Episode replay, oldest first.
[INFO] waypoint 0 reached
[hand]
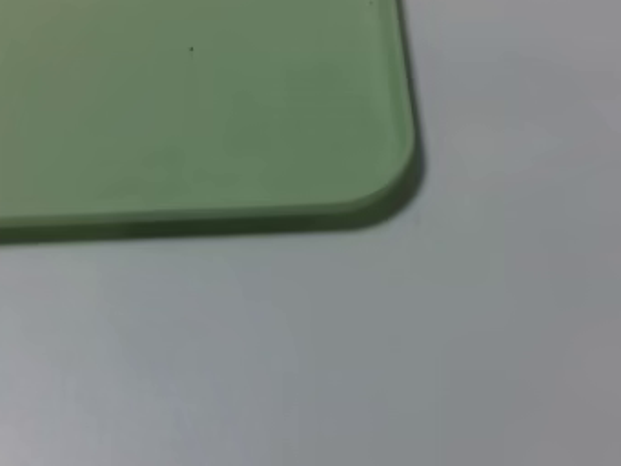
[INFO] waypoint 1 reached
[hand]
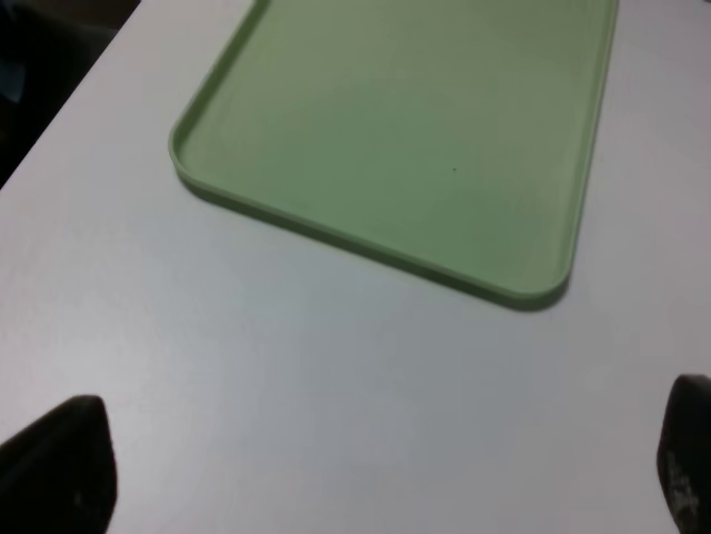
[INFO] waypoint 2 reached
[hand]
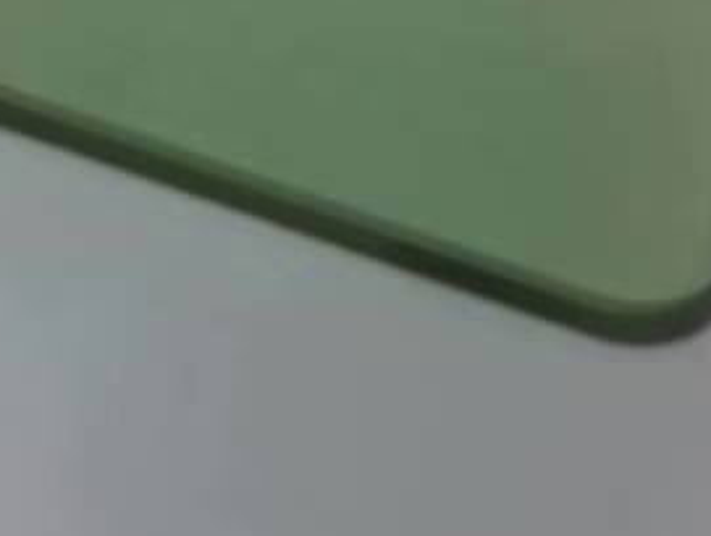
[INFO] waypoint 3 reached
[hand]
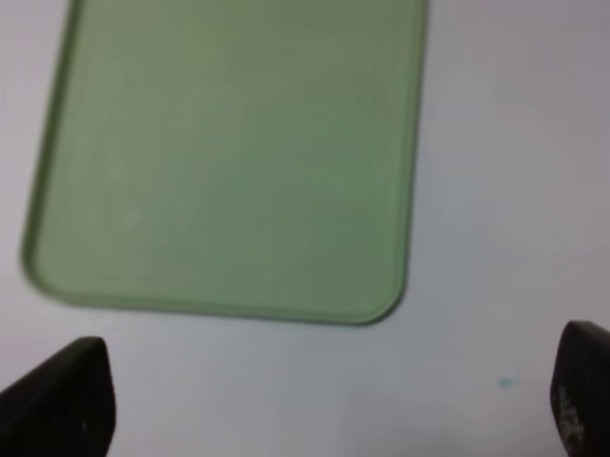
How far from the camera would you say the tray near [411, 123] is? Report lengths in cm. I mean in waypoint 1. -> around 46.1 cm
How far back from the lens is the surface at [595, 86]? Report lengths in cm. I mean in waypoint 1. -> around 50.0 cm
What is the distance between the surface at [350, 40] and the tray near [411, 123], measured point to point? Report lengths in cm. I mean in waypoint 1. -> around 8.6 cm
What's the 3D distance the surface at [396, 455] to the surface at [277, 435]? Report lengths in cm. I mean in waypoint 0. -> around 3.9 cm
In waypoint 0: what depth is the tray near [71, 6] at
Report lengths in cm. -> around 45.3 cm
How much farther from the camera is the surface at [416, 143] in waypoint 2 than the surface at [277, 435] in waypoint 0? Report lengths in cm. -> 6.0 cm
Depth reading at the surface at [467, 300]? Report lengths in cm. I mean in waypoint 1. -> around 39.9 cm
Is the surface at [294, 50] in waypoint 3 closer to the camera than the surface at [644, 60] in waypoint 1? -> yes
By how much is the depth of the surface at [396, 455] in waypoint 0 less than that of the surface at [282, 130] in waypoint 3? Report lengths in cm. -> 6.8 cm
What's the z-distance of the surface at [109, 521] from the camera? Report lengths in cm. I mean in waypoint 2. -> around 36.0 cm
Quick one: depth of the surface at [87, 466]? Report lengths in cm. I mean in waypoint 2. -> around 36.6 cm
